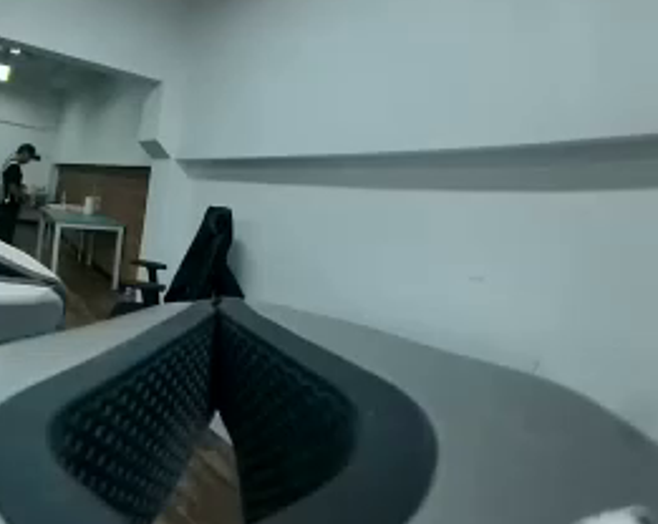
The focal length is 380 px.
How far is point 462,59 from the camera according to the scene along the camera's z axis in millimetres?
1333

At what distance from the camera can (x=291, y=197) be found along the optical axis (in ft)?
7.141

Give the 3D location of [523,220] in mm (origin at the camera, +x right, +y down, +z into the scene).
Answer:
(721, -117, 1425)

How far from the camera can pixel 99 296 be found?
11.547ft

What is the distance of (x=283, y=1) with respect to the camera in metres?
1.922

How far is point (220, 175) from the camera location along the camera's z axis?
8.557ft

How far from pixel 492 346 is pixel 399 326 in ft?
1.333

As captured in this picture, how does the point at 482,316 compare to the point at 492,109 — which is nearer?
the point at 492,109

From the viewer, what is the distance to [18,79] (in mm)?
3745

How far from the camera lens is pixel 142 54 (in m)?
2.416

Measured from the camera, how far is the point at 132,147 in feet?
11.417

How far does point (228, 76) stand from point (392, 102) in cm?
135.0

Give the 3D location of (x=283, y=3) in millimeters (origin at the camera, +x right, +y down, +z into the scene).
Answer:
(-213, -1533, 1925)

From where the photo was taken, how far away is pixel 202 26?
252.3cm

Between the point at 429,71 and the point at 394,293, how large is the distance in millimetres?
961

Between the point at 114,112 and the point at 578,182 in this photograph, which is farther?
the point at 114,112

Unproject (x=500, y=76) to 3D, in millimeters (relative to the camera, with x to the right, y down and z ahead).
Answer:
(651, -611, 1259)

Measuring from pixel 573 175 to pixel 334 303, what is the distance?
3.947 feet

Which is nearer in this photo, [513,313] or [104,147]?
[513,313]

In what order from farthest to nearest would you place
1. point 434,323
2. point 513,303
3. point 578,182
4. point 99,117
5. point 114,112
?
point 99,117, point 114,112, point 434,323, point 513,303, point 578,182

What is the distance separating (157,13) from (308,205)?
212.0 centimetres

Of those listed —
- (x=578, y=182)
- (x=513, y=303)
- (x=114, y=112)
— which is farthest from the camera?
(x=114, y=112)

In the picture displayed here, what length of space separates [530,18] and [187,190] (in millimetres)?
2572
